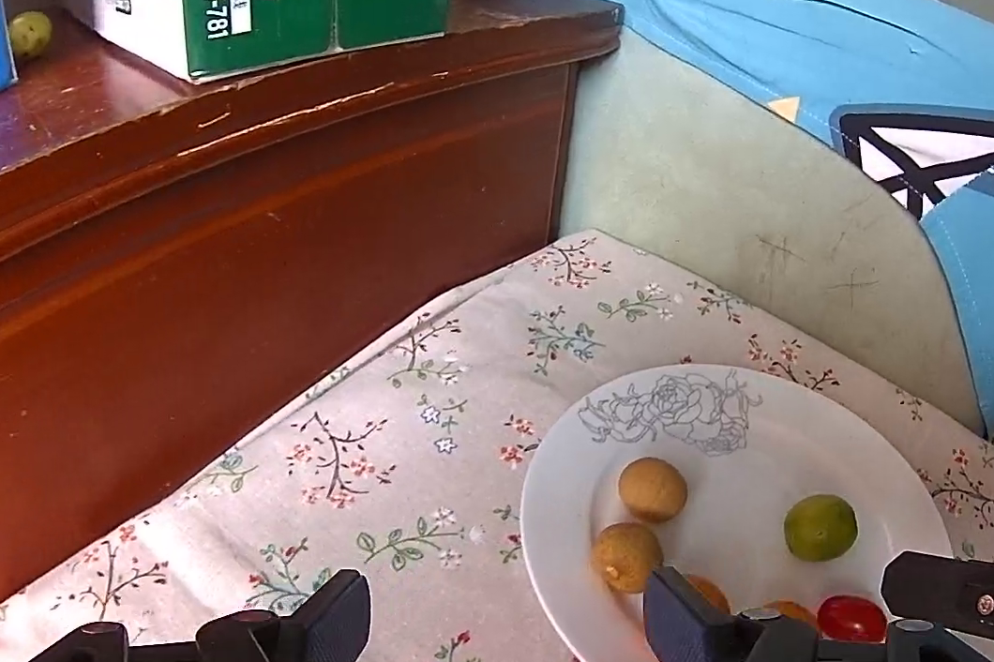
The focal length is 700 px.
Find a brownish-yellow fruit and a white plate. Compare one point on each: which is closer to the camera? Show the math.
Brownish-yellow fruit: pixel (625, 551), depth ≈ 26.1 cm
White plate: pixel (750, 441), depth ≈ 33.6 cm
Comparison: 26.1 < 33.6
Closer: brownish-yellow fruit
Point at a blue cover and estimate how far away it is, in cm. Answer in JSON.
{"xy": [885, 68], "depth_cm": 28.8}
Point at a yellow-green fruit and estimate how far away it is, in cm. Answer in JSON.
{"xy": [823, 521], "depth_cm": 27.2}
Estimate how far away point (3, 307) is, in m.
0.195
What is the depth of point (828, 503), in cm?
27.5
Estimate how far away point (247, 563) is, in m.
0.271
